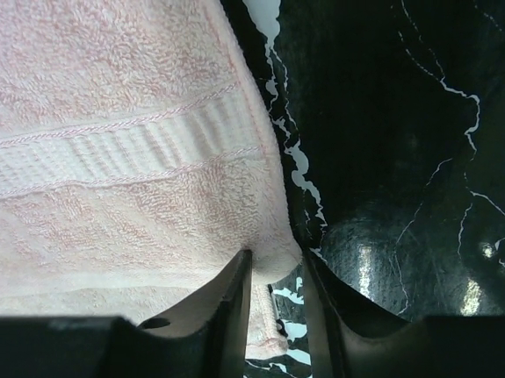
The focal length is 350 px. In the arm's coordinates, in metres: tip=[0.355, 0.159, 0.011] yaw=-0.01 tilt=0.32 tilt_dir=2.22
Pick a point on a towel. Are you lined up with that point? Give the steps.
Towel: at (110, 158)
Going straight down, the gripper lands at: (276, 259)
Error right in the picture ≈ -0.058 m
Error up in the picture ≈ 0.047 m
Picture right, in the arm's axes = (cos(yaw), sin(yaw)) = (cos(-0.01), sin(-0.01)) = (1.000, -0.010)
Picture up, in the arm's axes = (-sin(yaw), cos(yaw)) = (0.010, 1.000)
Move = error right × picture right + error up × picture up = -0.058 × (1.000, -0.010) + 0.047 × (0.010, 1.000) = (-0.058, 0.048) m
Target = tip + move = (0.355, 0.159) + (-0.058, 0.048) = (0.297, 0.207) m
Length of the move = √((-0.058)² + 0.048²) = 0.075 m
Lined up (within 0.02 m)? 0.075 ≥ 0.02, so no
